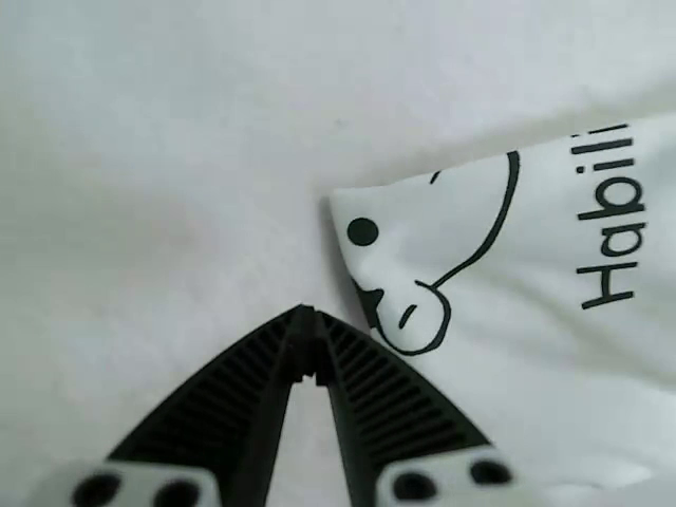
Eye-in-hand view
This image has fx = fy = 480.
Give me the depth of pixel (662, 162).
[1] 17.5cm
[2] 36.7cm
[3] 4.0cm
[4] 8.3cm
1
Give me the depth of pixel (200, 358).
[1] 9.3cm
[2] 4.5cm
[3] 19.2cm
3
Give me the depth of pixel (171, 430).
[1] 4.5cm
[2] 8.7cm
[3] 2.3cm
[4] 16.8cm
2
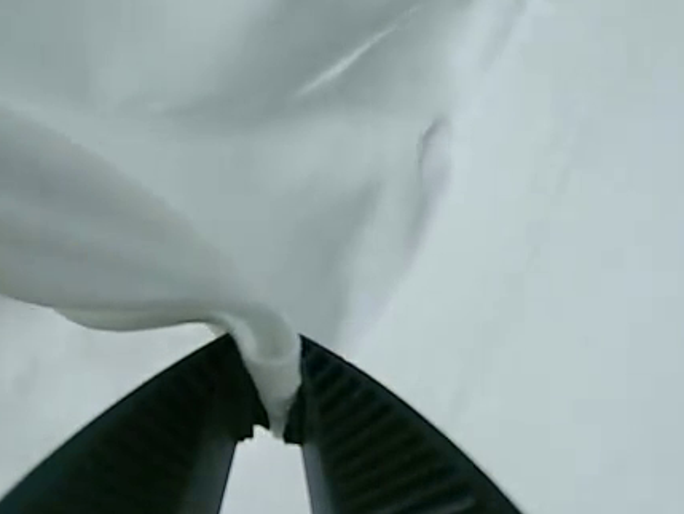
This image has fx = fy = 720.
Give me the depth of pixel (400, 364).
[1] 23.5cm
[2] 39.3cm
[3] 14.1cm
1
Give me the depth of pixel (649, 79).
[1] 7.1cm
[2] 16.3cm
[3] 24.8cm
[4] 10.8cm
3
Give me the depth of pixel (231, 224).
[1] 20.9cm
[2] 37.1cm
1
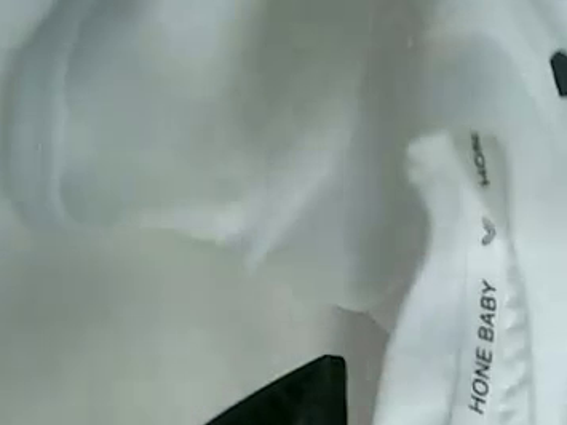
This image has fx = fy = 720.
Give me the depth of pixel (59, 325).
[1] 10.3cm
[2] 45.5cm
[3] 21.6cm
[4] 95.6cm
3
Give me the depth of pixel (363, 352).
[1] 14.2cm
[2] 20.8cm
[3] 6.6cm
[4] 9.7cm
2
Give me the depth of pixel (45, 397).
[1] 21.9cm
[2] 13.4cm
1
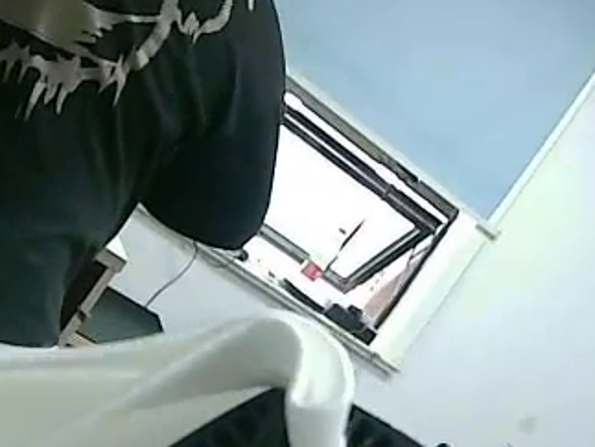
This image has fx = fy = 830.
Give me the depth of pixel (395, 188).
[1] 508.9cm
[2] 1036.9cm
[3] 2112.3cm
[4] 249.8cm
4
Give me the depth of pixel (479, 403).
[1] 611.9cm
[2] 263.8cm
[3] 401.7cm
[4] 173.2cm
2
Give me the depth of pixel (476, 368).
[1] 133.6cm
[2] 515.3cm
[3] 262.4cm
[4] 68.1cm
3
